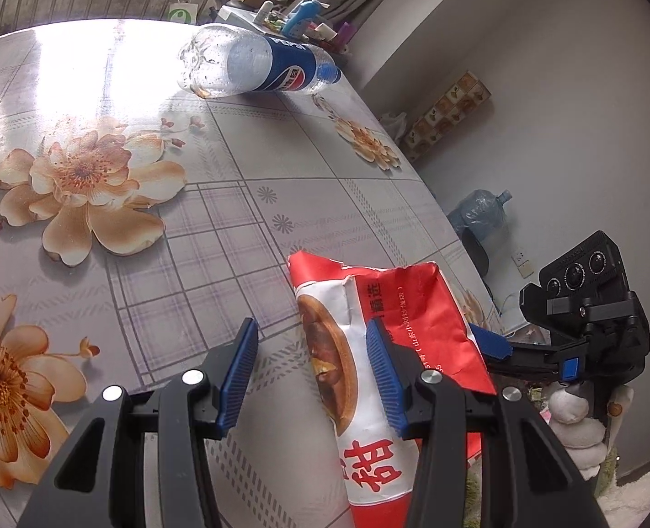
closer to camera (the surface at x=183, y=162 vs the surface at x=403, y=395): surface at x=403, y=395
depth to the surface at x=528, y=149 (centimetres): 123.5
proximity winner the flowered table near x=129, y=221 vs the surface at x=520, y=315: flowered table near x=129, y=221
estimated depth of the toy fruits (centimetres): not found
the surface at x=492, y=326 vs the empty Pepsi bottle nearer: empty Pepsi bottle
